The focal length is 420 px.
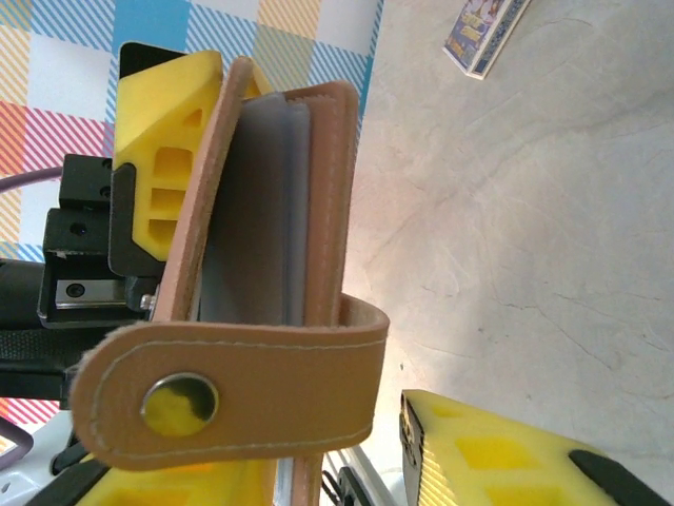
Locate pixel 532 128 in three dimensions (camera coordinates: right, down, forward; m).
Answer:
(0.144, -0.091, 0.295)

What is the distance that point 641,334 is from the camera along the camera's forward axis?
8.29 inches

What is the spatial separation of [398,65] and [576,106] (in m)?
0.286

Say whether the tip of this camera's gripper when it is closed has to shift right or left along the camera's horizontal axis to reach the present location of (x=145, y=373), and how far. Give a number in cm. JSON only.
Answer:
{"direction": "left", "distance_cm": 2.3}

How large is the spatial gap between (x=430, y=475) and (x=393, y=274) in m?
0.398

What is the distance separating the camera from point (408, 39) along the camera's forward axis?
1.593 ft

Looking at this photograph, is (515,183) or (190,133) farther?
(515,183)

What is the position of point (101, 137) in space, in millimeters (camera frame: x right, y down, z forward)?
(-300, -152, 535)

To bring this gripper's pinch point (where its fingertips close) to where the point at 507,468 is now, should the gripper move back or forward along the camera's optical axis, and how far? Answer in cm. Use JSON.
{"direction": "back", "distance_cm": 3.3}

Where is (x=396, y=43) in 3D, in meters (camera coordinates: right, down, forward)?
(0.081, -0.264, 0.515)

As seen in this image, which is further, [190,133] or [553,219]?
[553,219]

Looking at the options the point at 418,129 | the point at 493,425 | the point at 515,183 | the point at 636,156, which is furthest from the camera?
the point at 418,129

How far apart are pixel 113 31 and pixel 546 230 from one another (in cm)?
55.1

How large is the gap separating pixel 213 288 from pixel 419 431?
47mm

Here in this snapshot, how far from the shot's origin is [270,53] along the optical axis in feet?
1.916

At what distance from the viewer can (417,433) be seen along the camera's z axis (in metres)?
0.075

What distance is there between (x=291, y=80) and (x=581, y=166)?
45.3 cm

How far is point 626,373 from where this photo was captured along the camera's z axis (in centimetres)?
21.6

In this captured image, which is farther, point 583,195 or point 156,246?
point 583,195

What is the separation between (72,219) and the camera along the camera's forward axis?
0.154m

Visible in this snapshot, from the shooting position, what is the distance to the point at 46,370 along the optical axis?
20.8 cm

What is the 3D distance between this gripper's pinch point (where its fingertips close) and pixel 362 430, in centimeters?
3.1

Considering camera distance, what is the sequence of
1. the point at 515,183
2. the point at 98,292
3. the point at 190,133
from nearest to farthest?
1. the point at 190,133
2. the point at 98,292
3. the point at 515,183

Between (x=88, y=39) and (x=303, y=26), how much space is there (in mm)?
281

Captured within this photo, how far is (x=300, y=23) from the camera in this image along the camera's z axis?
58.9cm

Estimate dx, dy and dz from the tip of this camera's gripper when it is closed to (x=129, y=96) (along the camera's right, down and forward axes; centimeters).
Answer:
(-6.0, -8.1, 2.6)

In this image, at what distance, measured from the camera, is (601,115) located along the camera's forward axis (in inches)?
9.63
